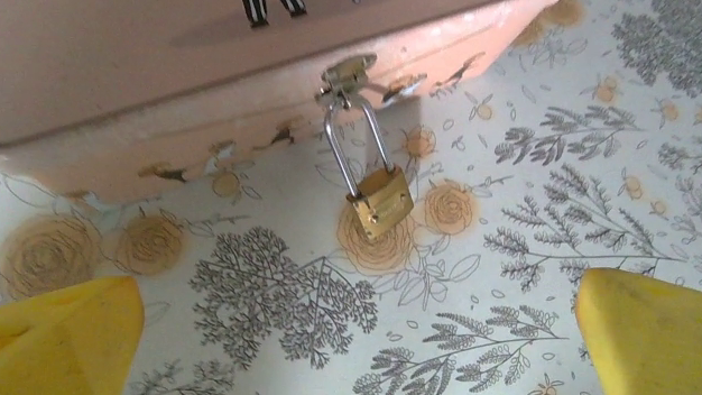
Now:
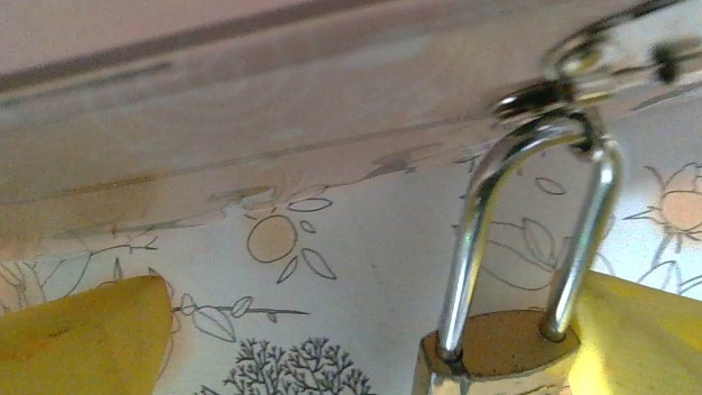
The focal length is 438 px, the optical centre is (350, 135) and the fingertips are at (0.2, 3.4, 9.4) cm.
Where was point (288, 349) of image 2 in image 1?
[242, 234]
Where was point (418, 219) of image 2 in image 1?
[298, 165]
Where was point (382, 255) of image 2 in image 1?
[283, 183]
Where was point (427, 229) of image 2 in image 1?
[303, 168]
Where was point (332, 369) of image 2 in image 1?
[266, 240]
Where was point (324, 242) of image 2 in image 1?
[253, 182]
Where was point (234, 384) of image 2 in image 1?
[217, 256]
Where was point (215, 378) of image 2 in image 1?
[206, 255]
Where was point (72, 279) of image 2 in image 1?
[114, 222]
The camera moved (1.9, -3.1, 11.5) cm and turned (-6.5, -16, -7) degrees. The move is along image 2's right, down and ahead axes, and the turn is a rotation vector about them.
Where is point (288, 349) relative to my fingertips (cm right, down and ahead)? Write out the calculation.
Same point in image 1: (242, 234)
Lens distortion: small
Corrected for the turn = (242, 234) rotated by (6.5, 16, 7) degrees = (359, 175)
Parallax in y = 175 − 349 = -174 px
Pixels from centre = 175 − 135 = 40 px
Depth = (focal length × move down − pixels from centre × move ahead) / parallax = (438 × (-3.1) − 40 × 11.5) / (-174) = (-1357.8 − 460) / (-174) = -1817.8 / (-174) = 10.4 cm
Right of the camera = (x − centre x) × depth / focal length = (288 − 350) × 10.4 / 438 = -1.5 cm
Down from the camera = (y − centre y) × depth / focal length = (349 − 135) × 10.4 / 438 = 5.1 cm
From the fingertips = (right, down, depth) − fingertips = (-1.5, 5.1, 10.4) − (0.2, 3.4, 9.4) = (-1.7, 1.7, 1.0) cm
Would the fingertips close on that exact spot? no
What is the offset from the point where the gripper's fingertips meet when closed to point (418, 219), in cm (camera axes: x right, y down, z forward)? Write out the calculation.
Same point in image 1: (298, 165)
Lens distortion: small
Corrected for the turn = (298, 165) rotated by (6.5, 16, 7) degrees = (421, 116)
Parallax in y = 116 − 219 = -103 px
Pixels from centre = 116 − 135 = -19 px
Depth = (focal length × move down − pixels from centre × move ahead) / parallax = (438 × (-3.1) − (-19) × 11.5) / (-103) = (-1357.8 − (-218.5)) / (-103) = -1139.3 / (-103) = 11.1 cm
Right of the camera = (x − centre x) × depth / focal length = (418 − 350) × 11.1 / 438 = 1.7 cm
Down from the camera = (y − centre y) × depth / focal length = (219 − 135) × 11.1 / 438 = 2.1 cm
From the fingertips = (right, down, depth) − fingertips = (1.7, 2.1, 11.1) − (0.2, 3.4, 9.4) = (1.5, -1.3, 1.7) cm
Would the fingertips close on that exact spot? no
